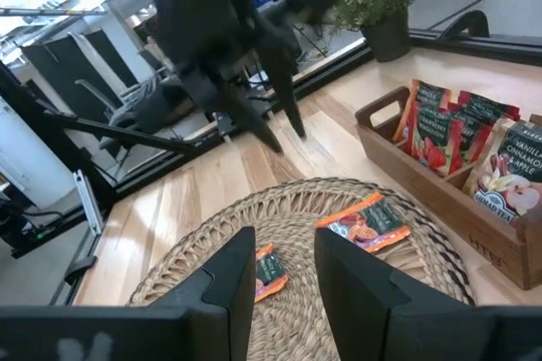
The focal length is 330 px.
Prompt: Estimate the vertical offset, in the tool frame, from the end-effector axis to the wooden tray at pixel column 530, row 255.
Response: down 5.6cm

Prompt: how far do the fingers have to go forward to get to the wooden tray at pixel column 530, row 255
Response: 7.5cm

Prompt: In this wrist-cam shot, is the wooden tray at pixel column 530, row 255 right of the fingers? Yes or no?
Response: yes

